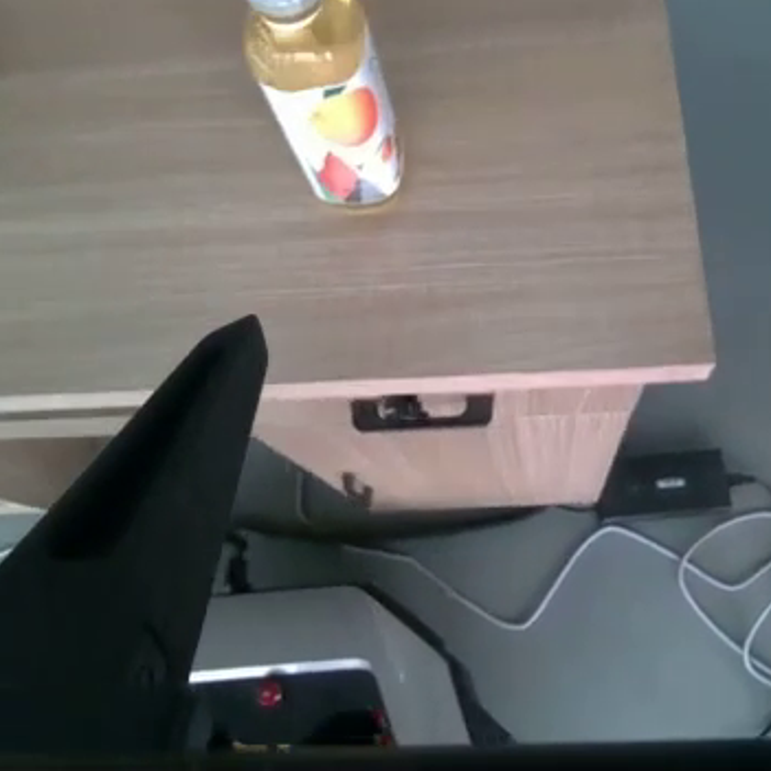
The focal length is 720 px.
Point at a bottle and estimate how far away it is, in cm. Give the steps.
Position in the image: (308, 49)
Edge pixels: (269, 104), (379, 71)
Size in pixels = sqrt((379 - 269)^2 + (104 - 71)^2) = 115 px
True size: about 6.4 cm
Distance = focal length * true size / size in pixels = 720 * 6.4 / 115 = 40.1 cm
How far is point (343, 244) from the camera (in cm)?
49.4
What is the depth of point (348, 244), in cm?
49.3
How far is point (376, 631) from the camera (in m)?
0.900
